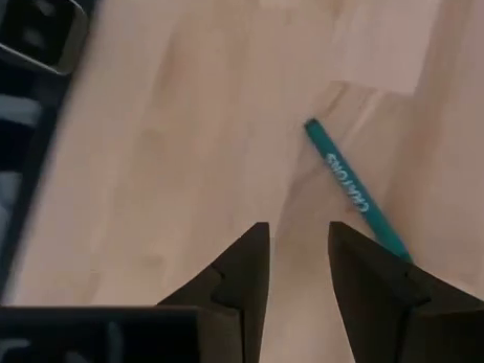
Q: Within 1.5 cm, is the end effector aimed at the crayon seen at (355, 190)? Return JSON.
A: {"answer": false}
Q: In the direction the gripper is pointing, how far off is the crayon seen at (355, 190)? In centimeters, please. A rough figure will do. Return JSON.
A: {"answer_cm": 5}
